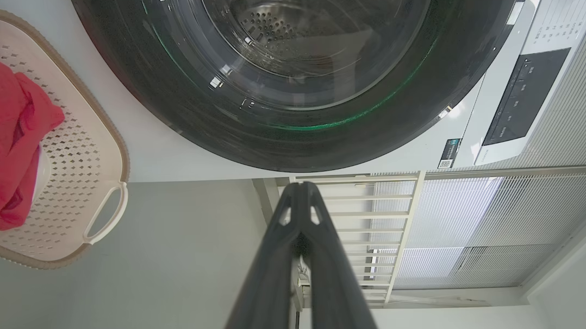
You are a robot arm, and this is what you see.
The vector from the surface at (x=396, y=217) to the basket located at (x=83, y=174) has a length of one hundred sixty-six centimetres.
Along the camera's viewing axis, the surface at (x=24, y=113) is thirty-six centimetres out.
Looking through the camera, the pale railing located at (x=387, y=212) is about one hundred seventy centimetres away.
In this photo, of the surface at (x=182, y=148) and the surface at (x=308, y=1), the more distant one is the surface at (x=182, y=148).
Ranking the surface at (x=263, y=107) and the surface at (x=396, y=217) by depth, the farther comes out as the surface at (x=396, y=217).
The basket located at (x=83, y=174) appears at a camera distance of forty-five centimetres.
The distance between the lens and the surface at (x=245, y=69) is thirty-eight centimetres.
